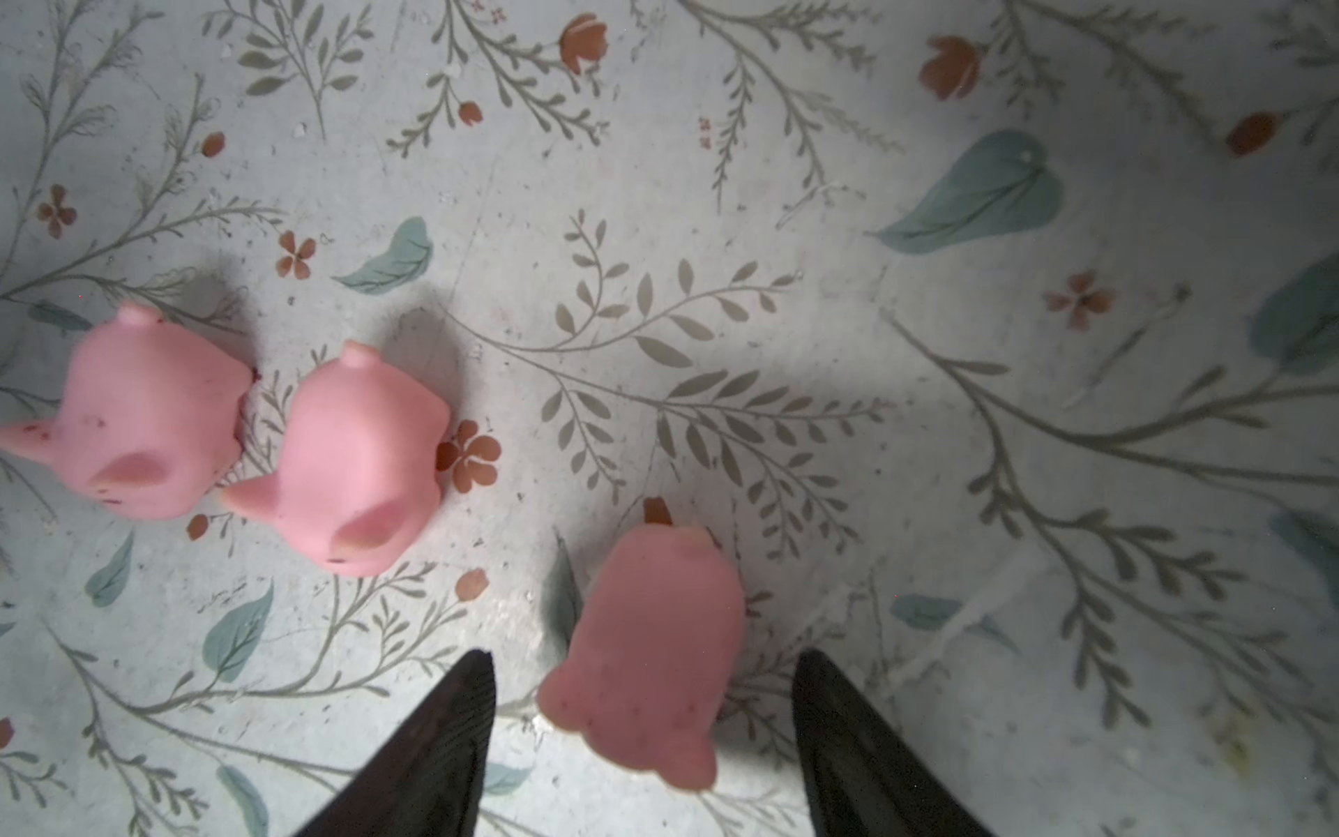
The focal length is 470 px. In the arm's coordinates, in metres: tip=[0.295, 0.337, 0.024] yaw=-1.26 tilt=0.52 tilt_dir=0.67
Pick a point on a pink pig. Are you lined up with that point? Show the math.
Pink pig: at (351, 495)
Spot straight below the gripper: (641, 675)
Offset right in the picture ≈ -0.056 m
Offset up in the picture ≈ 0.035 m
Picture right, in the arm's axes = (cos(yaw), sin(yaw)) = (cos(-1.26), sin(-1.26)) = (0.306, -0.952)
Picture up, in the arm's axes = (-sin(yaw), cos(yaw)) = (0.952, 0.306)
Move = offset right × picture right + offset up × picture up = -0.056 × (0.306, -0.952) + 0.035 × (0.952, 0.306) = (0.016, 0.064) m
Target = tip + move = (0.295, 0.337) + (0.016, 0.064) = (0.311, 0.401) m
Distance to move = √(0.016² + 0.064²) = 0.066 m
Lined up (within 0.02 m)? 0.066 ≥ 0.02, so no
